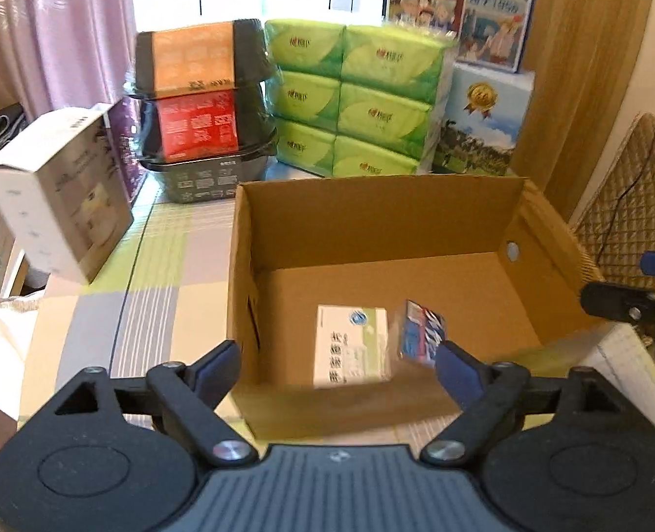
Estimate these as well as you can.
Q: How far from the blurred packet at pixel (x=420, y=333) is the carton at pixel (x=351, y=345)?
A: Roughly 0.069 m.
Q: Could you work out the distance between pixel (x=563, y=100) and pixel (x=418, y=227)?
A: They're about 0.590 m apart.
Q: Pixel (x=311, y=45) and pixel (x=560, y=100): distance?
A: ~0.599 m
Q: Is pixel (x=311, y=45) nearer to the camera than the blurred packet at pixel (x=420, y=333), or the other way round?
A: It's the blurred packet at pixel (x=420, y=333).
